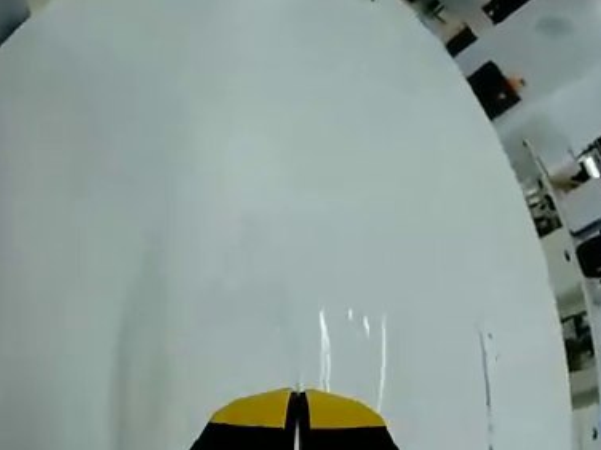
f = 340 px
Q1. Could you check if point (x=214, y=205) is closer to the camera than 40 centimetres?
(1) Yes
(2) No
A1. 1

